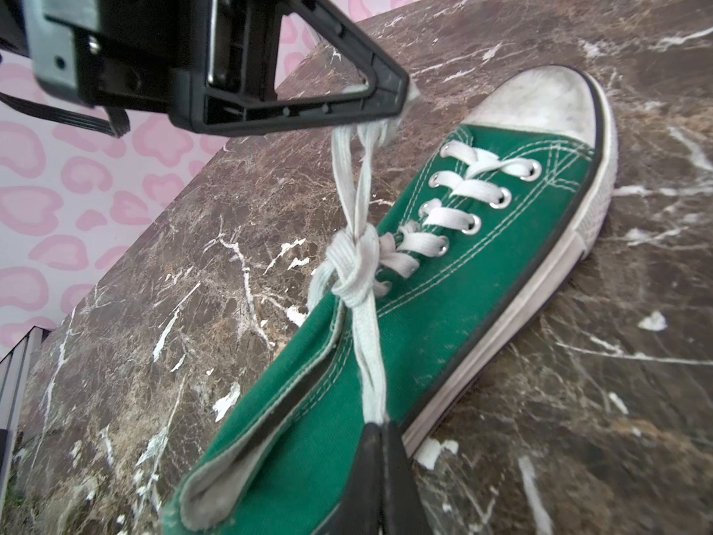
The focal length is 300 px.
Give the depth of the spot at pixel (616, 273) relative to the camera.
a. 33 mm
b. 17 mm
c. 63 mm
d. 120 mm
d

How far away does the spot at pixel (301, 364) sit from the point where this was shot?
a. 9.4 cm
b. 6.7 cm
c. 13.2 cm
c

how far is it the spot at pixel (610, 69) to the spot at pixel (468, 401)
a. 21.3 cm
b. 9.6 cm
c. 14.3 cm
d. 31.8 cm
a

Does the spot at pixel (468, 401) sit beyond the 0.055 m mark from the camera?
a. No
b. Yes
b

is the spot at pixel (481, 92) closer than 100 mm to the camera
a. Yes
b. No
b

